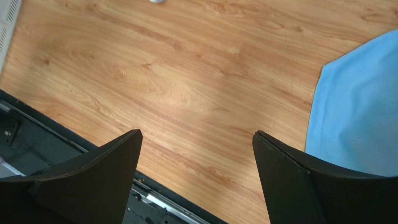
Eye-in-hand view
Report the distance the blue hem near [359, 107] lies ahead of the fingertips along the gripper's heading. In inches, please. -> Approximately 5.0 inches
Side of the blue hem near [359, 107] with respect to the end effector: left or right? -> Right
